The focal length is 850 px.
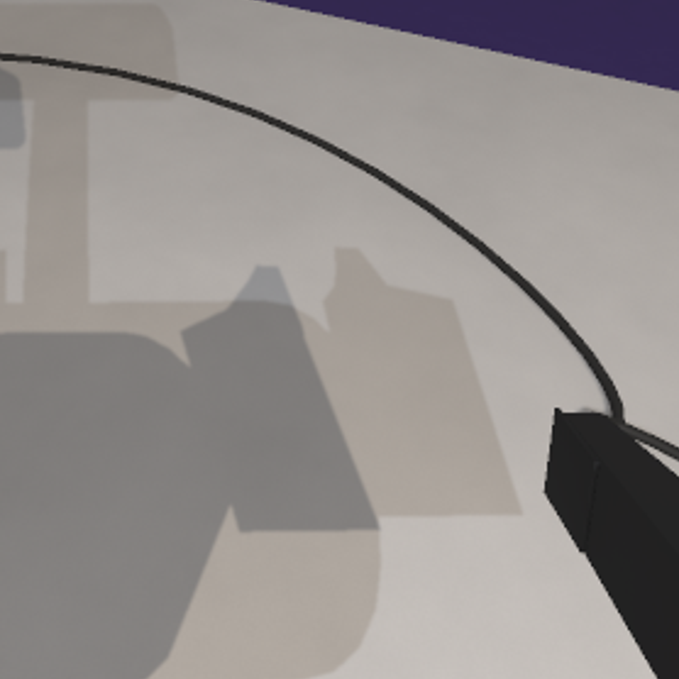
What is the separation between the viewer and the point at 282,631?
8.51 inches

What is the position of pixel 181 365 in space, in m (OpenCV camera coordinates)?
(-0.050, 0.008, 0.270)

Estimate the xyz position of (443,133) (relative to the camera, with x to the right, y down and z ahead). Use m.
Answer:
(0.046, -0.092, 0.381)

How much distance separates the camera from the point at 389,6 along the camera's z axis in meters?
2.62

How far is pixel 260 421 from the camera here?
0.26 m

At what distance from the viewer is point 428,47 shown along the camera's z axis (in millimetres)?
438

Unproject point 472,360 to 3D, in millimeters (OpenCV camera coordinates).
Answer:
(42, 6, 286)

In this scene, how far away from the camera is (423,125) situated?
384mm

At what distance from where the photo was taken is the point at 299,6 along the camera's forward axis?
257.5 centimetres

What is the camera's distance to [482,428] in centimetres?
26.7

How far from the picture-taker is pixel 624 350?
0.30m

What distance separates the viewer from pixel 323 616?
0.22 metres
